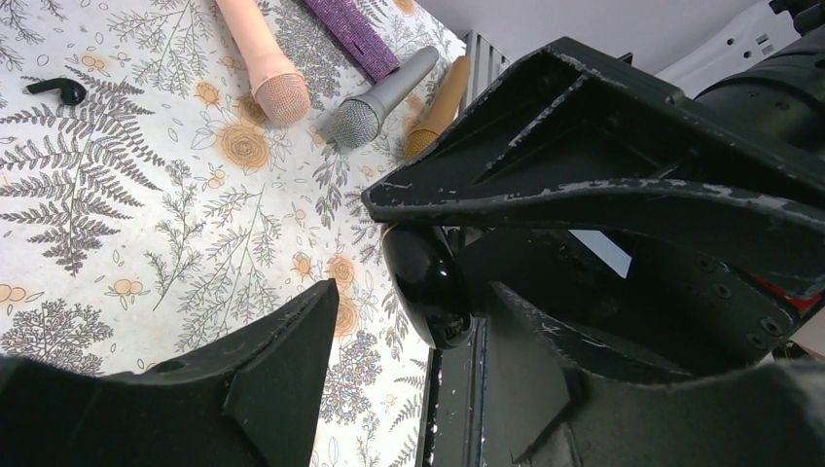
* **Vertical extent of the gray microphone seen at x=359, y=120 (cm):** 5
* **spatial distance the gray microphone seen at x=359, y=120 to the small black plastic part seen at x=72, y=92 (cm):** 22
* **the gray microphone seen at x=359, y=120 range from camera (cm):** 41
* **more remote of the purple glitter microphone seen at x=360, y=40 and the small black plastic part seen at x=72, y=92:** purple glitter microphone
